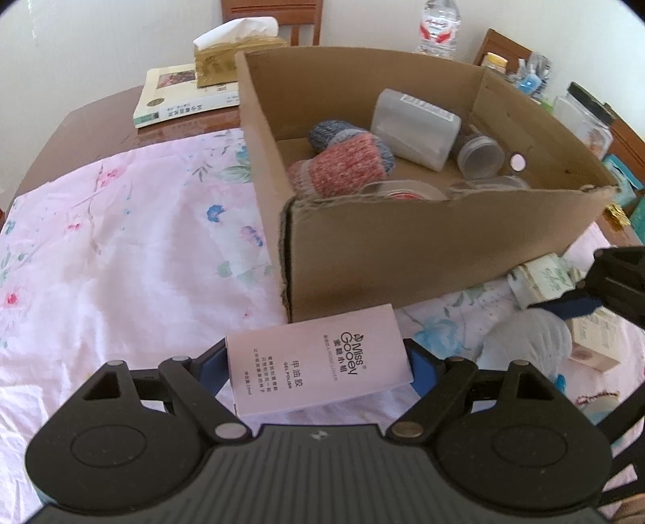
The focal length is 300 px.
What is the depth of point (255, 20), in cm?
31.4
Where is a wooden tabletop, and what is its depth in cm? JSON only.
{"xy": [100, 120], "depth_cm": 34.5}
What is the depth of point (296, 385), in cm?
12.0
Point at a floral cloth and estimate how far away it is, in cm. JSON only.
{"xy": [120, 225], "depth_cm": 21.8}
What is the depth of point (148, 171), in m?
0.258
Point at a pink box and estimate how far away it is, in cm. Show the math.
Location: (318, 362)
Edges: (309, 320), (325, 403)
Apparent size = √((325 − 309)² + (403 − 320)²) = 85 px
Physical size ≈ 3.7 cm
Distance = focal length × physical size / apparent size = 300 × 3.7 / 85 = 13.1 cm
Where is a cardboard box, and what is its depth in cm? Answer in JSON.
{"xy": [423, 250], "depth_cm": 13.2}
